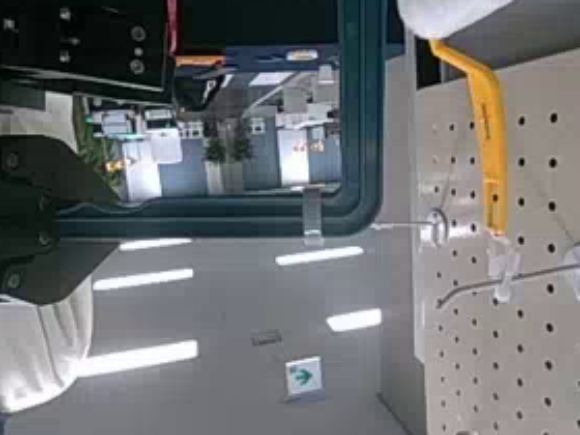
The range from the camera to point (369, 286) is 13.0 ft.
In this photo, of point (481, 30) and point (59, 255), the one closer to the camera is point (59, 255).
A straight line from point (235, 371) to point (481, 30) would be 11.4 ft long.
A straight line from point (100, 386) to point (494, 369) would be 12.2 ft long.
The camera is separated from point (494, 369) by 1.2 ft.
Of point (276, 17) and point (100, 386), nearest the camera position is point (276, 17).
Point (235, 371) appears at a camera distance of 11.5 ft.
